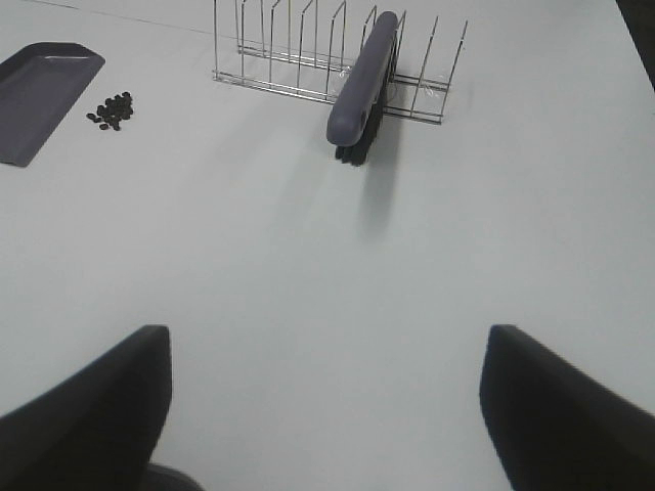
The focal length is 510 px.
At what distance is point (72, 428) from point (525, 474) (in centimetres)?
8.2

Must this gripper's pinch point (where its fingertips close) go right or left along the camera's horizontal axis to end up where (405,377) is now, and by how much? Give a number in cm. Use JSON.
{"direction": "right", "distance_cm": 6.0}

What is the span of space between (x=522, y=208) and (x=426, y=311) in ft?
0.587

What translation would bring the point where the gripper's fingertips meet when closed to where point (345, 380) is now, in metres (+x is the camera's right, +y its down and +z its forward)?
(0.013, 0.085, 0.271)

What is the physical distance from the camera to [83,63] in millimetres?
655

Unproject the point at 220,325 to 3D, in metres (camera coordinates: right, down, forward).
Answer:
(-0.087, 0.079, 0.415)

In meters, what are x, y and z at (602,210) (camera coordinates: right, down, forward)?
(0.289, -0.019, 0.544)

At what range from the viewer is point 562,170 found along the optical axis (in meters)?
0.585

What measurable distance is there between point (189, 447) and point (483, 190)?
0.380 meters

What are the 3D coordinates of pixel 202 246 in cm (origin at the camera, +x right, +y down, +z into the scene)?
(-11.5, 1.7, 47.0)

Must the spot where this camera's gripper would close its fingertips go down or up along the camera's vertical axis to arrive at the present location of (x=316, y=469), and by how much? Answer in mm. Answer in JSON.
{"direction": "down", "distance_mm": 131}

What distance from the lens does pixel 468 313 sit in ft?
1.447

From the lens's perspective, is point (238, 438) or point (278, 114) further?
point (278, 114)

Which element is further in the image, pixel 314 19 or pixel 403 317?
pixel 314 19

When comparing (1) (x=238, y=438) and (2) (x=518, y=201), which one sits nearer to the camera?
(1) (x=238, y=438)

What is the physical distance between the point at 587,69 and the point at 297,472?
2.254 ft

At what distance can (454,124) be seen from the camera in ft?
2.079

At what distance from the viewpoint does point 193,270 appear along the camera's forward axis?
451 millimetres

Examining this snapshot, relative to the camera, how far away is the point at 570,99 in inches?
27.06

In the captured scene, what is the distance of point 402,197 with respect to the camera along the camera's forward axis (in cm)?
53.4

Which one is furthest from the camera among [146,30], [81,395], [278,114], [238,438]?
[146,30]

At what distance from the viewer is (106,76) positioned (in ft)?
2.120

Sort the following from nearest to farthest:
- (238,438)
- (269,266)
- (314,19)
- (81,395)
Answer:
1. (81,395)
2. (238,438)
3. (269,266)
4. (314,19)

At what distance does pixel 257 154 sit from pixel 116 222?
0.165m

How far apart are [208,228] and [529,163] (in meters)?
0.367

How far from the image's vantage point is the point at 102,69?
656 millimetres

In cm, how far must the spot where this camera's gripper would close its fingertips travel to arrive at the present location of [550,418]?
4.9
